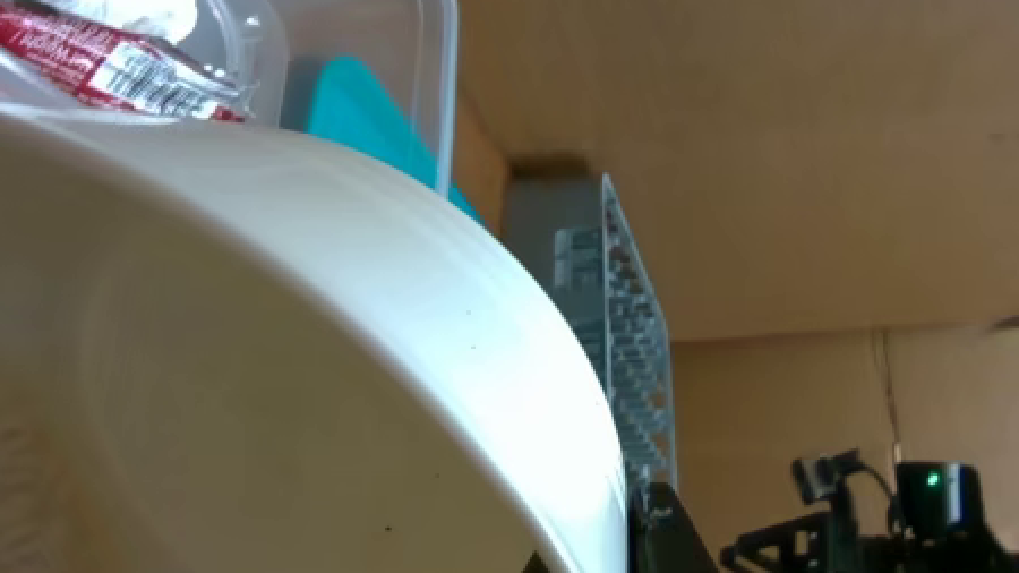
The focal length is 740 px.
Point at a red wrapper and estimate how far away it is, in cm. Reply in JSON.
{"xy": [114, 69], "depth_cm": 21.2}
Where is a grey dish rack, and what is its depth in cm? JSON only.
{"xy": [567, 229], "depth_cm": 71.4}
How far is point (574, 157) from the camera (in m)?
0.752
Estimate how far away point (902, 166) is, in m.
0.782
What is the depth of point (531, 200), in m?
0.736
